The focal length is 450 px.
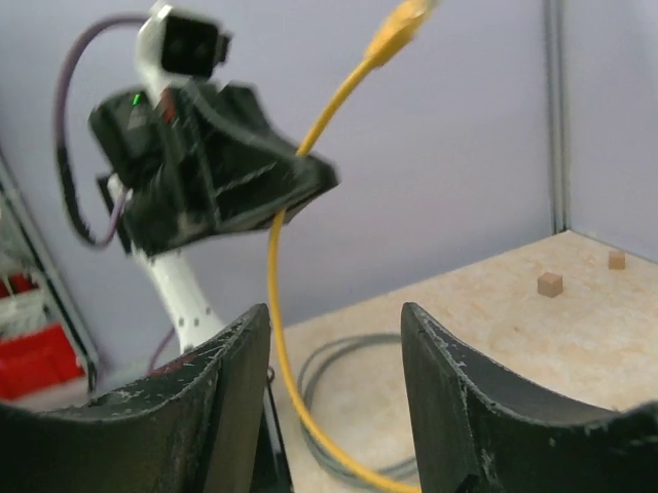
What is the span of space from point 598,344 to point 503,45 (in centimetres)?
58.1

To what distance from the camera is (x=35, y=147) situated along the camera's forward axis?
712 millimetres

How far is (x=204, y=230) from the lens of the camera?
11.43 inches

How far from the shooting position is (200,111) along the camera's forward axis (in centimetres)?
28.1

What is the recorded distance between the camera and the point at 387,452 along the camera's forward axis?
1.752 feet

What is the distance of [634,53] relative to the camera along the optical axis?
72.2 cm

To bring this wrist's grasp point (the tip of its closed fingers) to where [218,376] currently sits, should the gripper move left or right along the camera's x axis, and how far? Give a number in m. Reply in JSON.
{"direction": "left", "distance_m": 0.024}

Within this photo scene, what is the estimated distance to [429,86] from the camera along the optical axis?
2.744 ft

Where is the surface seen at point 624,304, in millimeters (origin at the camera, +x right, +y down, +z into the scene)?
(469, 92, 679)

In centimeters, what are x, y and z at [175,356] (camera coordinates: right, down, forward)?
(-28.6, 20.6, 83.8)

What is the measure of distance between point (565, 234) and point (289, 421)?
70.6 cm

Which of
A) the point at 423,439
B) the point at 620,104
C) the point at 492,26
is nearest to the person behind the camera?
the point at 423,439

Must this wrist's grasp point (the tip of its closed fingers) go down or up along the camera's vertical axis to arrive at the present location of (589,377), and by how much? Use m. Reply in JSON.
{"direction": "down", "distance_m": 0.151}

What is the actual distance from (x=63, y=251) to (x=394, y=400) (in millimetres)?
601

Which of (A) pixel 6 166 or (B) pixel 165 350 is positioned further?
(B) pixel 165 350

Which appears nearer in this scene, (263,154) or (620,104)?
(263,154)

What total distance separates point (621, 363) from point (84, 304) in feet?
2.83

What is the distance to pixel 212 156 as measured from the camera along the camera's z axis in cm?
28.3

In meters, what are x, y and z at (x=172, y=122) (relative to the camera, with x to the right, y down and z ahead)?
(-0.099, -0.079, 0.287)

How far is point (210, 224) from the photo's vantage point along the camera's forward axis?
0.28 m

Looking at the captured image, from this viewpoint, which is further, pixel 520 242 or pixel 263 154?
pixel 520 242

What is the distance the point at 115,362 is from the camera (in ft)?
2.80

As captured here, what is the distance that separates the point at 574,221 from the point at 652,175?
0.23 metres

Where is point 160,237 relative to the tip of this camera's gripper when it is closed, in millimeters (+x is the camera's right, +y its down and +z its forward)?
(-140, -29, 220)

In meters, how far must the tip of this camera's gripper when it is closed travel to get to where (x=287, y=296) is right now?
0.76

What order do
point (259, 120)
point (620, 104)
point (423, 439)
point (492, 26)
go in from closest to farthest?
point (423, 439) < point (259, 120) < point (620, 104) < point (492, 26)

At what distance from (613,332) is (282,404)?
0.50 metres
